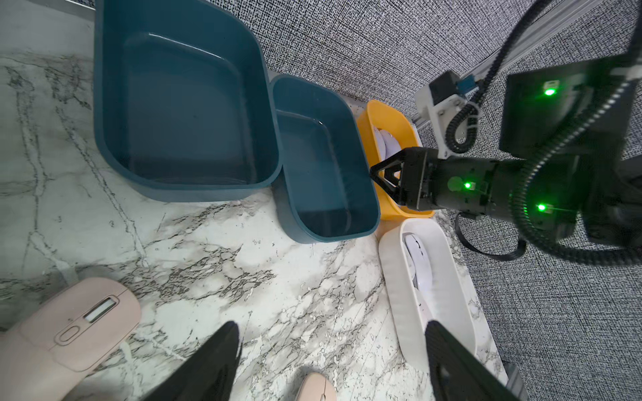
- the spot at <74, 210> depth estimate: 8 inches
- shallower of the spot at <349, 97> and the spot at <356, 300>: the spot at <356, 300>
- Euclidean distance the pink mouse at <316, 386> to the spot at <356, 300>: 5 inches
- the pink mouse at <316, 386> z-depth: 10 inches
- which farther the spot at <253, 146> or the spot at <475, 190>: the spot at <253, 146>
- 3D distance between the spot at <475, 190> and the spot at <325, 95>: 11 inches
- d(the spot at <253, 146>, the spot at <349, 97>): 14 inches
